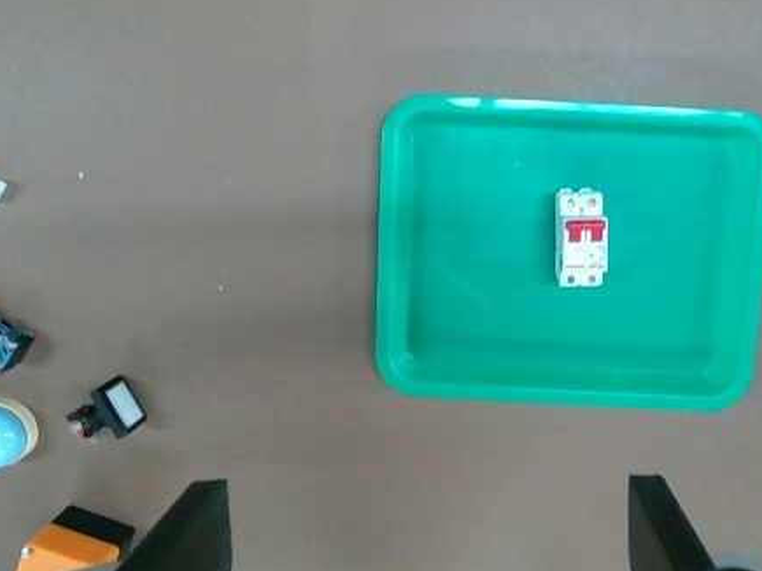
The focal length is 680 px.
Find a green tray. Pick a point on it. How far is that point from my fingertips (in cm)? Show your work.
Where the fingertips would meet: pixel (429, 489), depth ≈ 16.4 cm
Green tray: pixel (479, 323), depth ≈ 61.6 cm
Ahead = object depth − fingertip depth = 61.6 − 16.4 = 45.2 cm
Right of the fingertips ≈ 1.6 cm
Down from the fingertips ≈ 1.3 cm
Total distance = √(ahead² + right² + down²) = √(45.2² + 1.6² + 1.3²) = 45.2 cm
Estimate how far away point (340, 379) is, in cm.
62.9
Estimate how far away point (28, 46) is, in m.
0.583
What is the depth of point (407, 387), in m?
0.602
